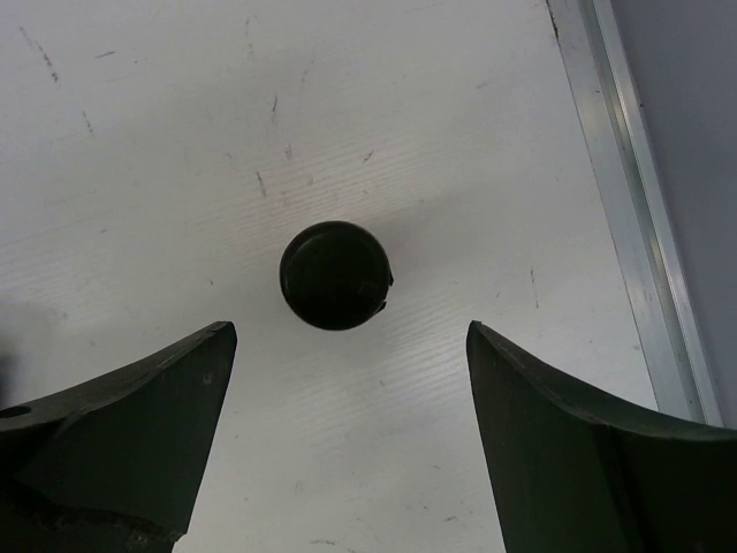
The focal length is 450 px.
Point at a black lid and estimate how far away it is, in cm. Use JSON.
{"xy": [336, 279], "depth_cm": 16.3}
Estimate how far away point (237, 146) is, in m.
0.259
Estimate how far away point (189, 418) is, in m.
0.113
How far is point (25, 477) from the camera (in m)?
0.059
